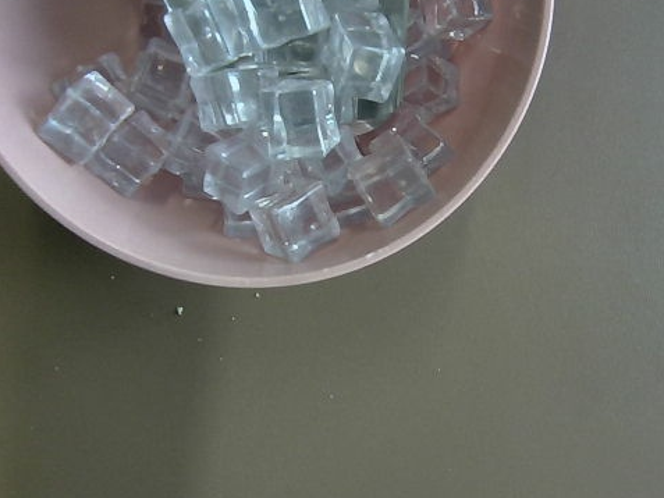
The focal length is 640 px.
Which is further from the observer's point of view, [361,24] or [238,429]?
[238,429]

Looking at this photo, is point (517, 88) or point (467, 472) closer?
point (517, 88)

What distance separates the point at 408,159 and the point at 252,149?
0.186 ft

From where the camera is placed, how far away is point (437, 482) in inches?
12.84

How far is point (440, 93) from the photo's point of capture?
262mm

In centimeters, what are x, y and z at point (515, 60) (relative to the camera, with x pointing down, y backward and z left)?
(-6.8, -22.8, -6.7)

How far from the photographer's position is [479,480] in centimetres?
32.6

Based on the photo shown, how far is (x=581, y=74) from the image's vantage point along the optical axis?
0.304 m

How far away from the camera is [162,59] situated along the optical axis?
0.251 metres

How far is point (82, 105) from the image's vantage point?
242 millimetres

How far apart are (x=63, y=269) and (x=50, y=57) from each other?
0.342 ft

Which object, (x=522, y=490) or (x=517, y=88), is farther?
(x=522, y=490)

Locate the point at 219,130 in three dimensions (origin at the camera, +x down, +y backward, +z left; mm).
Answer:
(-43, -232, 40)

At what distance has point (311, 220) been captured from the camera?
239 mm

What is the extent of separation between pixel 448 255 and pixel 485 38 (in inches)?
4.21

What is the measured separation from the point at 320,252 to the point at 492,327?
0.123m

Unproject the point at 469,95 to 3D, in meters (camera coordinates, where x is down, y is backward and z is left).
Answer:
(-0.063, -0.259, -0.056)

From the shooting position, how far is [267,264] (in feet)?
0.765

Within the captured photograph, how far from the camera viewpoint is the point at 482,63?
0.256 m

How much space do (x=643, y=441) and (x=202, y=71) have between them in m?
0.278
